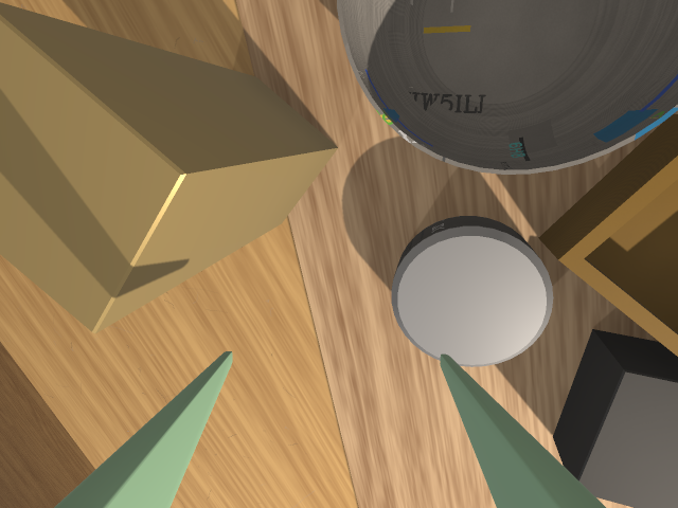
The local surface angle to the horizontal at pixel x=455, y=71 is 0 deg.
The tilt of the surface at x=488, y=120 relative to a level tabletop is 48 deg.
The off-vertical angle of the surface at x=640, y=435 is 90 deg.
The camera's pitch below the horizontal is 67 deg.
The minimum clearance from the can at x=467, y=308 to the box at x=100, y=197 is 7.1 cm.
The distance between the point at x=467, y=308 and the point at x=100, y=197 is 17.7 cm.
